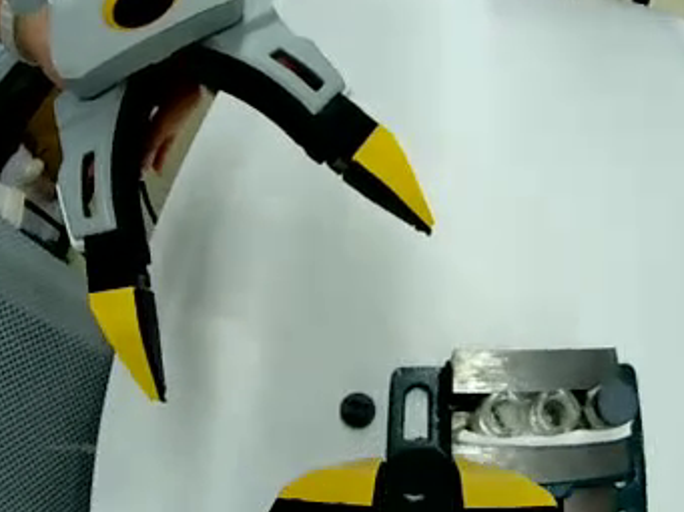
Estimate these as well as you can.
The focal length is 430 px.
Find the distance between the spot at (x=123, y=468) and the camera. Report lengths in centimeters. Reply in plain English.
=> The spot at (x=123, y=468) lies at roughly 21.0 cm from the camera.
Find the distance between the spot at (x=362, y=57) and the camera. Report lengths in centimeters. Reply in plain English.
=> The spot at (x=362, y=57) lies at roughly 38.0 cm from the camera.
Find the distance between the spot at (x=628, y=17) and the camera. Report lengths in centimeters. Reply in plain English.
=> The spot at (x=628, y=17) lies at roughly 39.8 cm from the camera.
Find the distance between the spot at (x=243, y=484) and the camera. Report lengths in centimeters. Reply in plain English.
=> The spot at (x=243, y=484) lies at roughly 19.9 cm from the camera.
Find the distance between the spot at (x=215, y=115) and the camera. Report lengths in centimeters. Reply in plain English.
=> The spot at (x=215, y=115) lies at roughly 36.4 cm from the camera.
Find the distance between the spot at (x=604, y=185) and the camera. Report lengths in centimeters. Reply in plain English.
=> The spot at (x=604, y=185) lies at roughly 26.4 cm from the camera.
